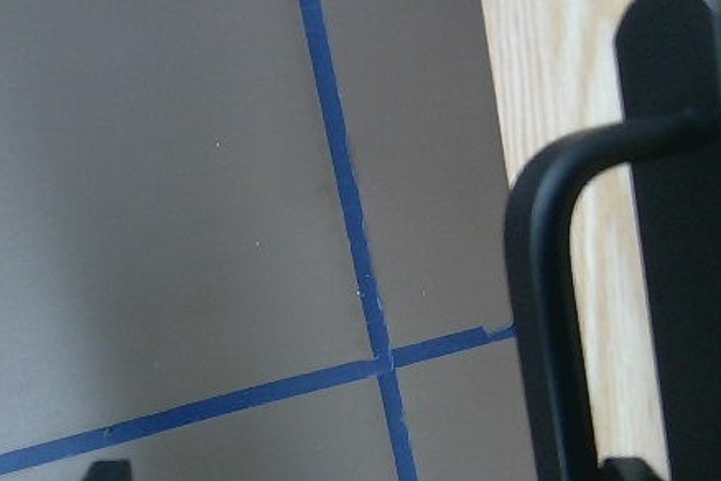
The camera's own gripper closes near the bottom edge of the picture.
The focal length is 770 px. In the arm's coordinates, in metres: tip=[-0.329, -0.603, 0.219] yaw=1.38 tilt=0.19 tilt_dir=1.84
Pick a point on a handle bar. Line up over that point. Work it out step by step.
Handle bar: at (544, 396)
Where the gripper would land: (266, 316)
Error right in the picture ≈ 0.027 m
Error up in the picture ≈ 0.023 m (as if seen from straight overhead; perspective puts the point's pixel below the landing spot)
Picture right, in the arm's axes = (cos(yaw), sin(yaw)) = (cos(1.38), sin(1.38)) = (0.190, 0.982)
Picture up, in the arm's axes = (-sin(yaw), cos(yaw)) = (-0.982, 0.190)
Move = error right × picture right + error up × picture up = 0.027 × (0.190, 0.982) + 0.023 × (-0.982, 0.190) = (-0.017, 0.031) m
Target = tip + move = (-0.329, -0.603) + (-0.017, 0.031) = (-0.346, -0.572) m
Distance to move = √((-0.017)² + 0.031²) = 0.035 m
Lined up before moving (within 0.02 m)? 0.035 ≥ 0.02, so no
